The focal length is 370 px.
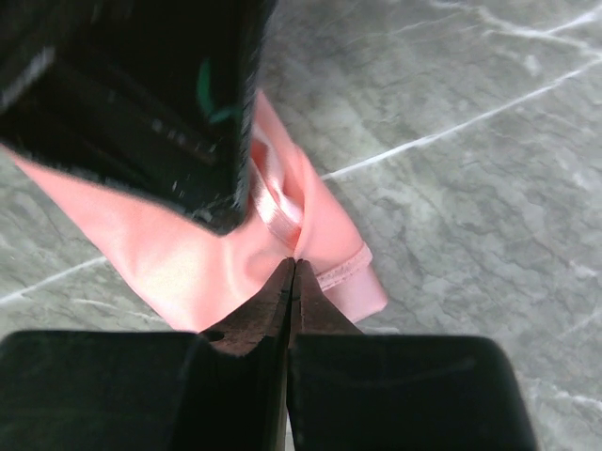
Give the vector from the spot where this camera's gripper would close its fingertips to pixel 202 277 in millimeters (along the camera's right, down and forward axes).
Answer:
(-40, 5, 10)

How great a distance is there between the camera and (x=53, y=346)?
1.32 inches

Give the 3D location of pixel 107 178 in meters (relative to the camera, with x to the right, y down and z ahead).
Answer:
(-0.052, -0.012, 0.095)

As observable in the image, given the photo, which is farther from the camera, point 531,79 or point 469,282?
point 469,282

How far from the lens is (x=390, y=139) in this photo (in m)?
0.160

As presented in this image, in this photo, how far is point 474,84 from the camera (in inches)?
6.20

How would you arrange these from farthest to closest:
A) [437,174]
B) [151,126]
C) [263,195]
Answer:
[437,174] > [263,195] > [151,126]

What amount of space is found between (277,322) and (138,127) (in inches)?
2.29

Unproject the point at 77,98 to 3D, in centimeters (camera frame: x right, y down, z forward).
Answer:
(-4.9, -2.7, 7.8)

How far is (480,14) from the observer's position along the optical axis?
15.1cm

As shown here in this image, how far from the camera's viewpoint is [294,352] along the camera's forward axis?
0.108 ft

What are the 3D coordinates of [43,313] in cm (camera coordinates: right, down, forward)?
(-11.8, 4.0, 16.4)

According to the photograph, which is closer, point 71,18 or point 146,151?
point 71,18

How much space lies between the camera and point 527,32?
0.154 m

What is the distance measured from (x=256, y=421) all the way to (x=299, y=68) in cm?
13.0

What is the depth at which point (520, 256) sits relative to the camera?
0.179 meters

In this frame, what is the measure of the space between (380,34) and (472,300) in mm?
131

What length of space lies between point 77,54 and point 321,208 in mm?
98

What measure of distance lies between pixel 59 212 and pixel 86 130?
8.8 cm

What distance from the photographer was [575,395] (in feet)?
0.668

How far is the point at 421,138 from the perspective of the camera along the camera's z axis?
6.33 inches

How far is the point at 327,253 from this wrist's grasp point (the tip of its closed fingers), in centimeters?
1.5

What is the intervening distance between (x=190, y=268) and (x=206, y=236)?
0.016 metres

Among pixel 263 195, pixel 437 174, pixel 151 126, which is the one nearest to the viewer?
pixel 151 126

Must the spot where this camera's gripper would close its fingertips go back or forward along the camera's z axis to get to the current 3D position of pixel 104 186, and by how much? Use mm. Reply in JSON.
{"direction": "back", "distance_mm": 53}

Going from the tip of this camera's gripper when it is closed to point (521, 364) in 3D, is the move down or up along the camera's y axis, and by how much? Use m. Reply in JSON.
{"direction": "down", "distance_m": 0.057}

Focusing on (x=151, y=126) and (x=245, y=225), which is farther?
(x=245, y=225)
